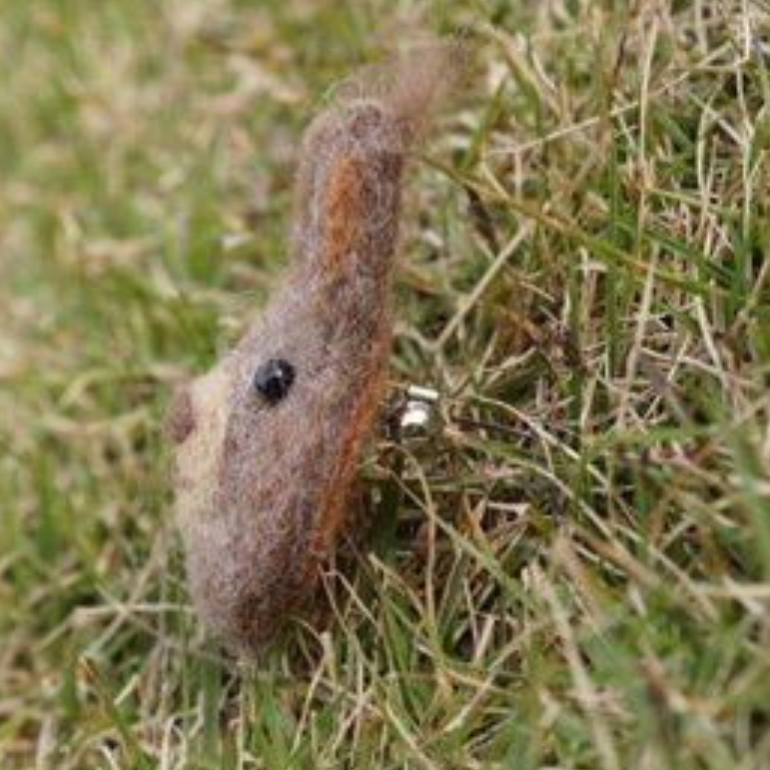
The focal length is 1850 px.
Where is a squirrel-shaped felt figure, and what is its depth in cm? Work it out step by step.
Position in the image: (298, 370)
Edge pixels: (226, 645), (399, 64)
Size in the image = √((399 - 226)² + (645 - 64)²) = 606 px
True size ≈ 5.7 cm
Depth = focal length · true size / size in the image = 1850 · 5.7 / 606 = 17.4 cm
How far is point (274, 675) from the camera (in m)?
0.18
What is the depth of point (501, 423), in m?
0.18
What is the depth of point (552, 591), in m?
0.17
